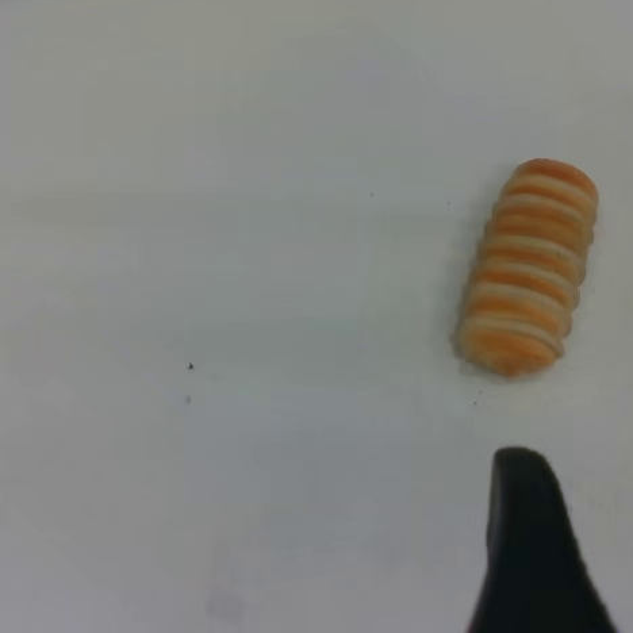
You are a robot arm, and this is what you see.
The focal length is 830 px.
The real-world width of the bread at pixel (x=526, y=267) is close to 6.6 centimeters.
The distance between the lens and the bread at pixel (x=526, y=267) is 48.6 centimeters.
